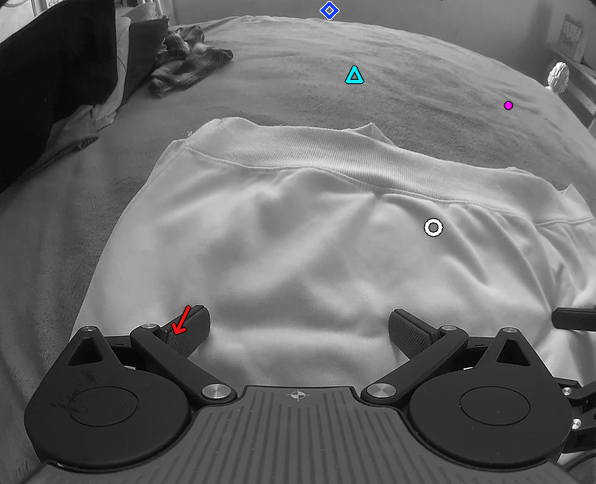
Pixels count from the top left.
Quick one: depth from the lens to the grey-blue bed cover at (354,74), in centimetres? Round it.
35 cm
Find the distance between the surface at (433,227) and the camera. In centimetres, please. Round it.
18 cm
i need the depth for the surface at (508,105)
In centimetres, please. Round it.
37 cm
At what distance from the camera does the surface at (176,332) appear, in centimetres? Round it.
10 cm
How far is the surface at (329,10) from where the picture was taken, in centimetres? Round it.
104 cm
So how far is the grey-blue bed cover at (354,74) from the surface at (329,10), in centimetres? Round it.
116 cm
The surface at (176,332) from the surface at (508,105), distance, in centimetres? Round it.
60 cm
